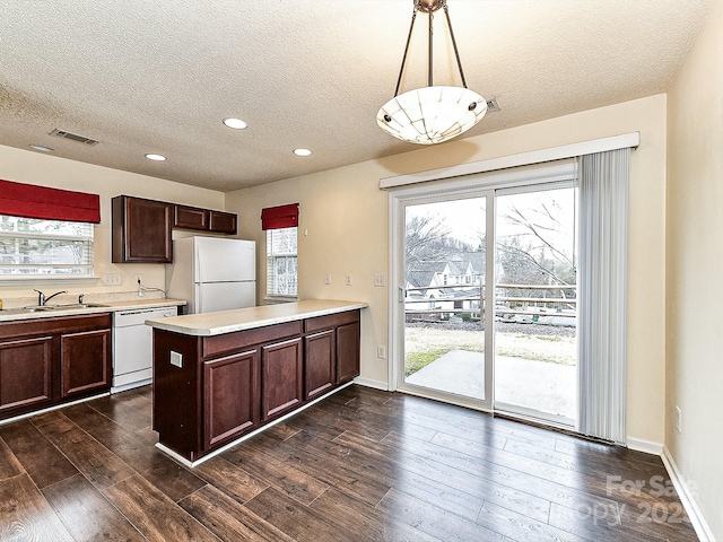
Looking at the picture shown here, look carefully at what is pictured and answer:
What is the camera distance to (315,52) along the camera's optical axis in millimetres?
1812

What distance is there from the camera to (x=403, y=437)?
8.31 ft

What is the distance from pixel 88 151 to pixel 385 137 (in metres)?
2.90

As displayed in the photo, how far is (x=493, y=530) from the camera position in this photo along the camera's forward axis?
5.39 ft

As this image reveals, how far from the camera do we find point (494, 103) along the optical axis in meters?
2.36

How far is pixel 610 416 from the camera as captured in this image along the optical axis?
2.40m

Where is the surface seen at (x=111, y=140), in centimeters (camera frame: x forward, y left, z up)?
(302, 224, 117)

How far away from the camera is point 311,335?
9.91 feet

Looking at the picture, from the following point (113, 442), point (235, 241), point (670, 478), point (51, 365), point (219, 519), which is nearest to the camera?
point (219, 519)

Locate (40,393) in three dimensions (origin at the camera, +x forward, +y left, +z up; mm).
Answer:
(2926, 2779, -1060)

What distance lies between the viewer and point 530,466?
2.15 m

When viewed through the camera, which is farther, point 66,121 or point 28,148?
point 28,148

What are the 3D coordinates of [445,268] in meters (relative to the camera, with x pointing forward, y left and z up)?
(3.23, -0.80, 0.03)

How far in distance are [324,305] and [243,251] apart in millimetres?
1659

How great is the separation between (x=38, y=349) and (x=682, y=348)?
15.5 ft

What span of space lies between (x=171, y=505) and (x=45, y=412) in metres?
2.10

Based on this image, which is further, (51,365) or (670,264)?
(51,365)

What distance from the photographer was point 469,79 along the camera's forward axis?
81.9 inches

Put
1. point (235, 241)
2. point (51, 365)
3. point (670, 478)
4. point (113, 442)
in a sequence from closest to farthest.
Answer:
point (670, 478)
point (113, 442)
point (51, 365)
point (235, 241)

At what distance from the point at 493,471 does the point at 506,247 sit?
5.66 ft

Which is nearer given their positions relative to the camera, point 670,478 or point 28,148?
point 670,478

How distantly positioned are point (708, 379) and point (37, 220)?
528 cm

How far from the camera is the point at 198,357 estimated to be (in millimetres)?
2127
